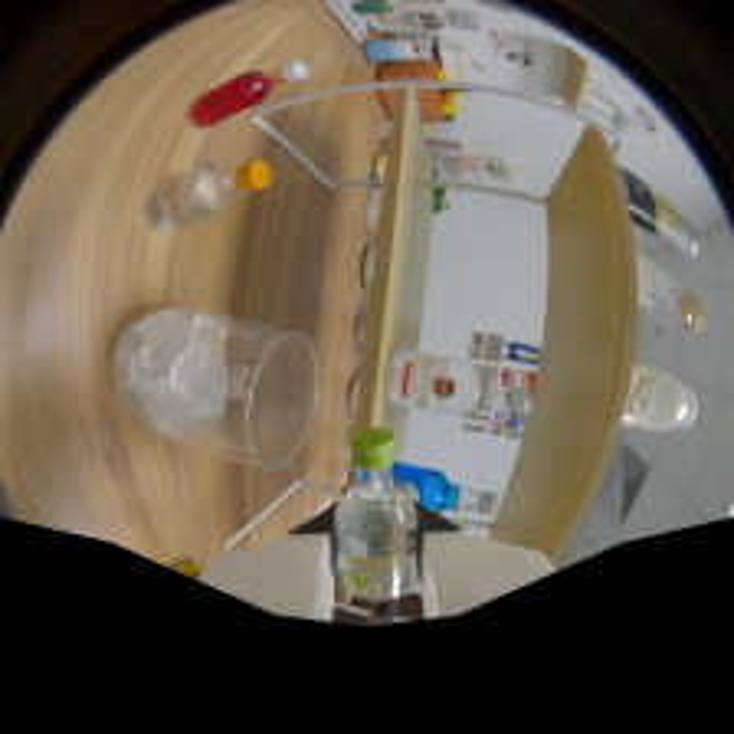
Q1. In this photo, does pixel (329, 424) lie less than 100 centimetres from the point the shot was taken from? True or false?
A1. true

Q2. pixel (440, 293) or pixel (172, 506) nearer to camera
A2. Should be pixel (172, 506).

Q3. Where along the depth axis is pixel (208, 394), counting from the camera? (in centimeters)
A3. 9.7 centimetres.

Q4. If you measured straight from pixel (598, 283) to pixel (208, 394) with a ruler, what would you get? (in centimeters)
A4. Straight line: 26.5 centimetres.

